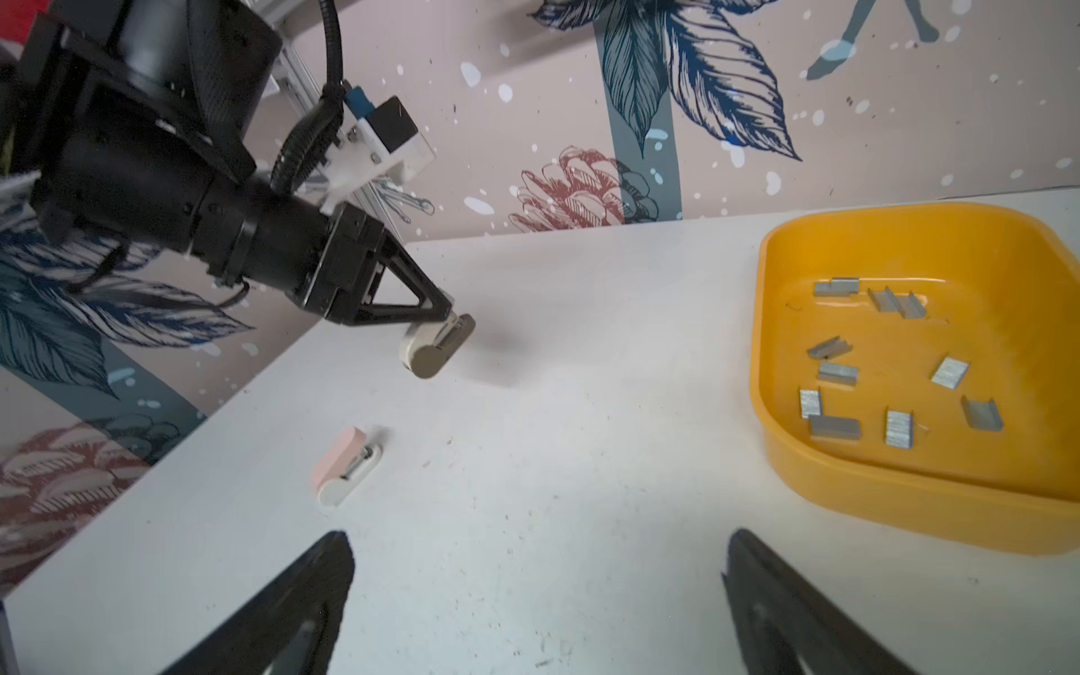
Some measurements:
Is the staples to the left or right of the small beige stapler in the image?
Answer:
Right.
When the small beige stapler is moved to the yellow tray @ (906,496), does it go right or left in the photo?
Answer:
Right.
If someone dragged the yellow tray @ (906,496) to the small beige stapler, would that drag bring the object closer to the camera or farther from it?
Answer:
Farther.
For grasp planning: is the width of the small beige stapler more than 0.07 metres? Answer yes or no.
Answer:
No.
